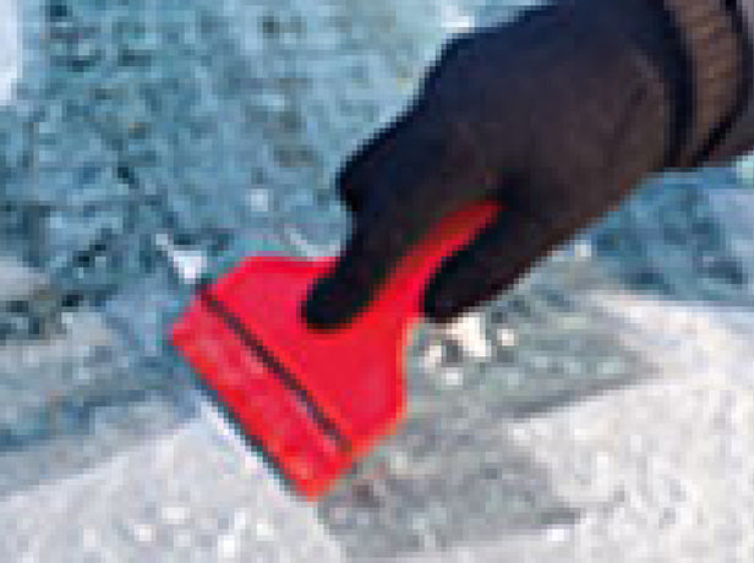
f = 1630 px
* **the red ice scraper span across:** 9.7 cm
